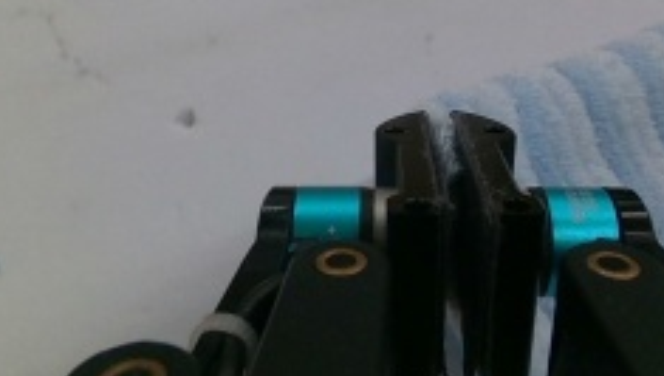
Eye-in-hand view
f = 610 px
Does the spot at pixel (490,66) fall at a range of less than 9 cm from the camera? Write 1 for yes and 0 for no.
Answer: 0
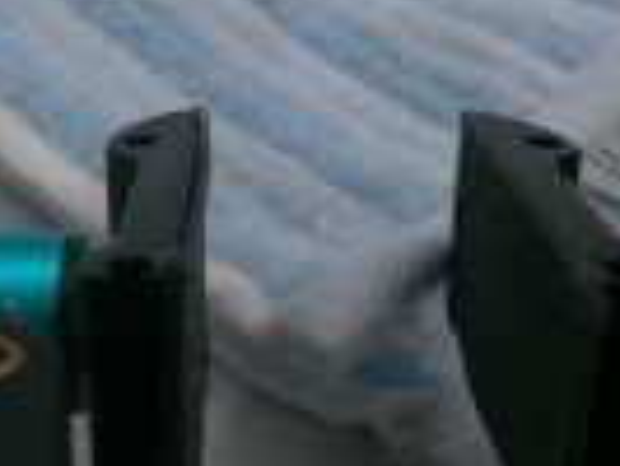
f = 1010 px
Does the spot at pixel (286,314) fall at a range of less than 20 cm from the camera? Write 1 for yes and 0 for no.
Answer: 1
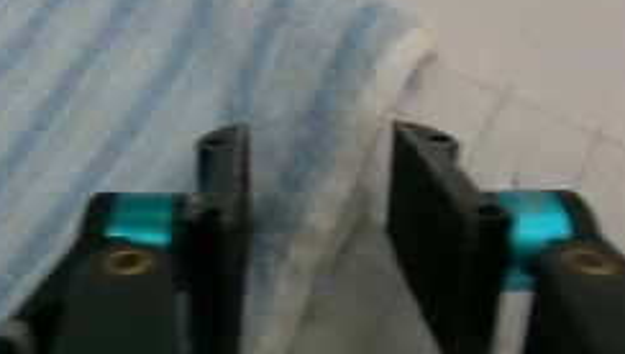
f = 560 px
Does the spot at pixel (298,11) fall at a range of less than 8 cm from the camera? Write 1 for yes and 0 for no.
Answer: 0
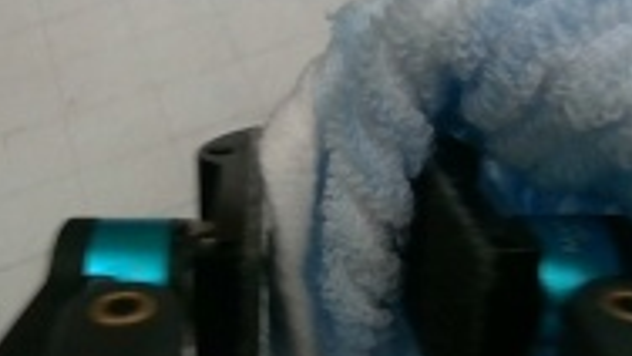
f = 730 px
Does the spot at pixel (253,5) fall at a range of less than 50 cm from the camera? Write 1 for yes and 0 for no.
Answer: 1
